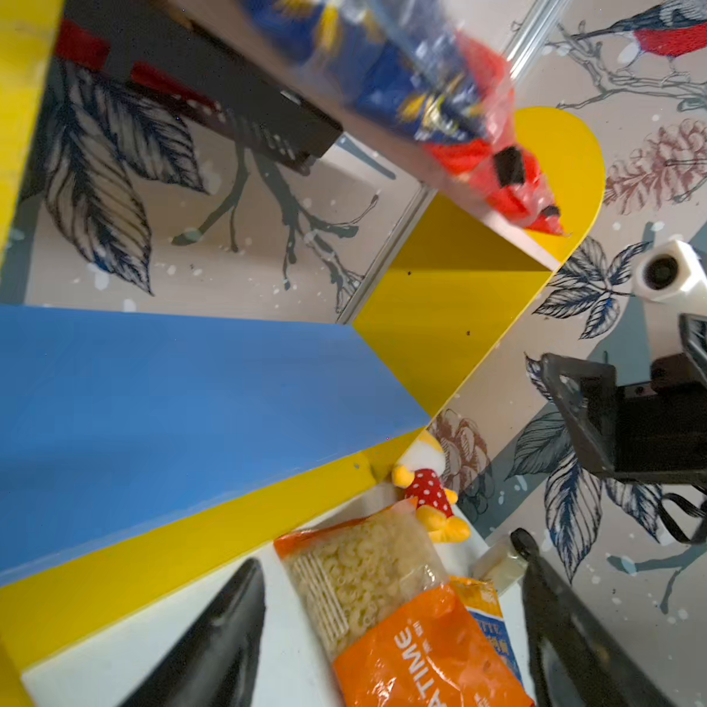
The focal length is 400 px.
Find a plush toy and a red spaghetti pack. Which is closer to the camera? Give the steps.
Plush toy: at (415, 477), depth ≈ 61.5 cm
Red spaghetti pack: at (412, 654), depth ≈ 38.0 cm
Compare the depths: 38.0 < 61.5
Closer: red spaghetti pack
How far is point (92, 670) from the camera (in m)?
0.29
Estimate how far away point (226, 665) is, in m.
0.07
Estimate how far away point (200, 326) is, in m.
0.43
